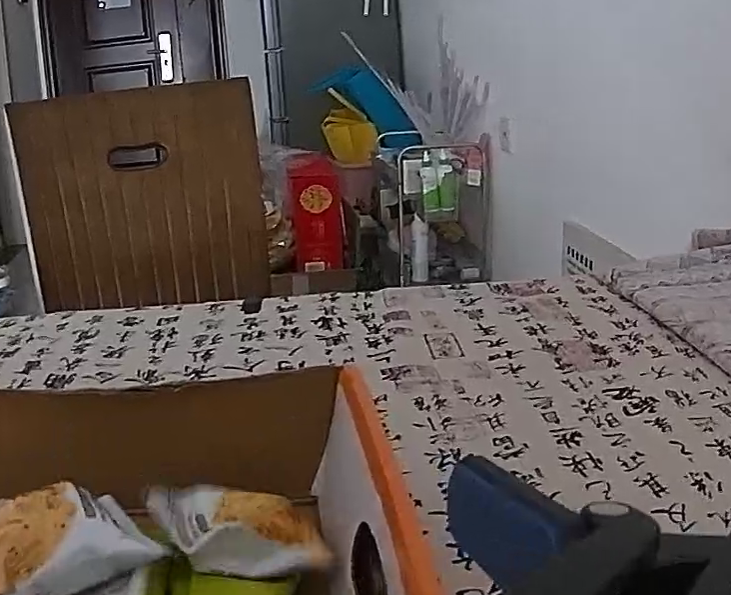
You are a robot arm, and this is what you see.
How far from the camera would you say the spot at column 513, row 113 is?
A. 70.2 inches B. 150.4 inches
A
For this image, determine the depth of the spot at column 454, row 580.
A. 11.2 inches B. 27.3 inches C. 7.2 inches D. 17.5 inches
A
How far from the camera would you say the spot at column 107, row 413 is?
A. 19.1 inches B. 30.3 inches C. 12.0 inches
C
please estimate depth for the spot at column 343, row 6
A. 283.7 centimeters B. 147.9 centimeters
A
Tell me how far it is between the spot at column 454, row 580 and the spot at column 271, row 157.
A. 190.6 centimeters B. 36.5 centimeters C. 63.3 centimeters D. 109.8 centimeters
A
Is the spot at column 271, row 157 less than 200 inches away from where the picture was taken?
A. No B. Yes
B
